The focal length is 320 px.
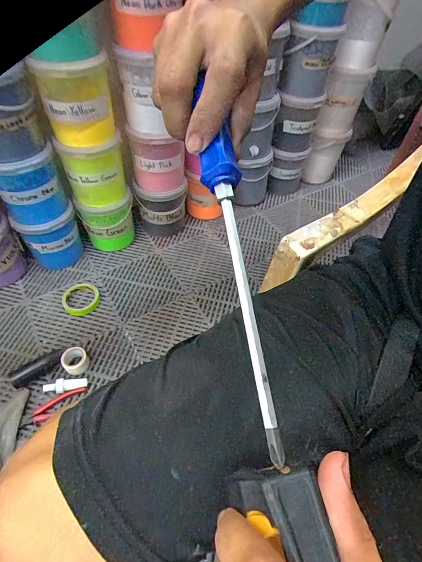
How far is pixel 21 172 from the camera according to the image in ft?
2.430

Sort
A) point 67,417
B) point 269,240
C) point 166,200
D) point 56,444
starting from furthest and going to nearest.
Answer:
point 269,240
point 166,200
point 67,417
point 56,444

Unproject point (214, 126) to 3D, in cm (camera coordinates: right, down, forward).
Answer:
(0.2, -9.1, 19.0)

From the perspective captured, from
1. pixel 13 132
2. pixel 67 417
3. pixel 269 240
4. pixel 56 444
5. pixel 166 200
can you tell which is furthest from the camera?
pixel 269 240

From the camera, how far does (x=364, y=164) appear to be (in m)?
1.327

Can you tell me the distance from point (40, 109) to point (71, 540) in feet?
2.525

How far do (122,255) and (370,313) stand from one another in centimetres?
82.2

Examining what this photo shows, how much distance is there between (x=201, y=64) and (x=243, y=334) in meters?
0.199

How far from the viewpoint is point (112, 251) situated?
1.010 m

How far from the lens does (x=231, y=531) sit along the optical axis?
13.3 cm

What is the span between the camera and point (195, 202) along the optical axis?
106.1cm

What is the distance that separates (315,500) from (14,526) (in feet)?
0.497

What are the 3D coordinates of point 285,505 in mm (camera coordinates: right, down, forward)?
(32, 96, 138)

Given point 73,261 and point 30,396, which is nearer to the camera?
point 30,396

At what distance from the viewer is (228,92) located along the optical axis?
7.20 inches

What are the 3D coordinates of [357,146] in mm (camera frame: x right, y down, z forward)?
(629, -575, 1379)

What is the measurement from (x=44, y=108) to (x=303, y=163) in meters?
0.817

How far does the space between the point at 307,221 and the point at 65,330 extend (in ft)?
2.834

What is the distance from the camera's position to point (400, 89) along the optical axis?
1.262 m

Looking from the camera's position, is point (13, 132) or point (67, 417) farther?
point (13, 132)

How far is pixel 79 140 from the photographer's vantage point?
2.441 ft

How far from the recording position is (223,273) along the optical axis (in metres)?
0.961

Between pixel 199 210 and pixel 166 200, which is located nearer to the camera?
pixel 166 200
